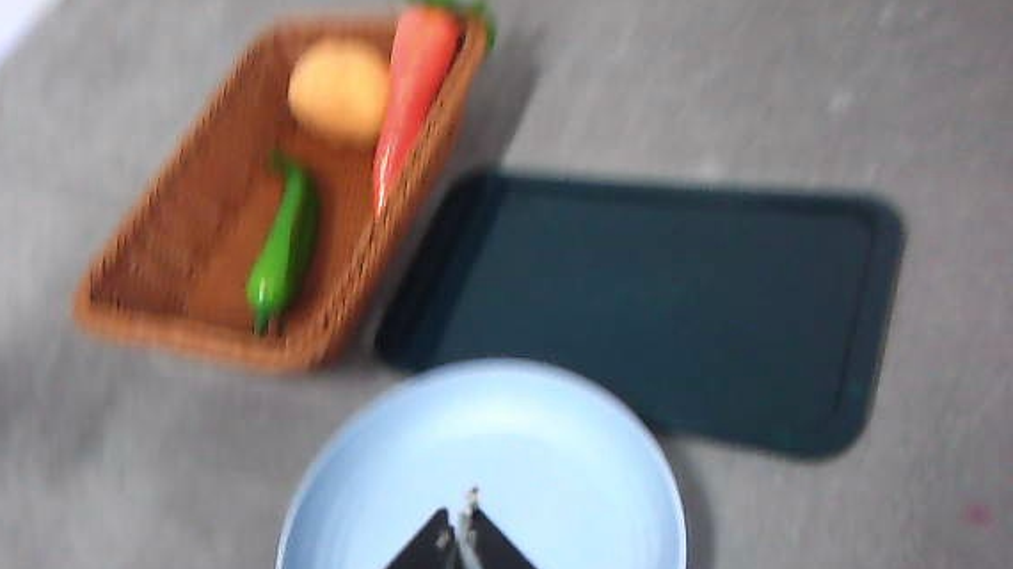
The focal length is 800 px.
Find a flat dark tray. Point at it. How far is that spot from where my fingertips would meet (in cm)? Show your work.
Where the fingertips would meet: at (464, 567), depth ≈ 12.3 cm
Flat dark tray: at (660, 306), depth ≈ 43.9 cm
Forward = object depth − fingertip depth = 43.9 − 12.3 = 31.6 cm
Right of the fingertips ≈ 10.9 cm
Down from the fingertips ≈ -6.7 cm
Straight-line distance = √(forward² + right² + down²) = √(31.6² + 10.9² + (-6.7)²) = 34.1 cm
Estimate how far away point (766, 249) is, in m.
0.436
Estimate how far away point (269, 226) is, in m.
0.564
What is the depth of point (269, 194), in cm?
58.1
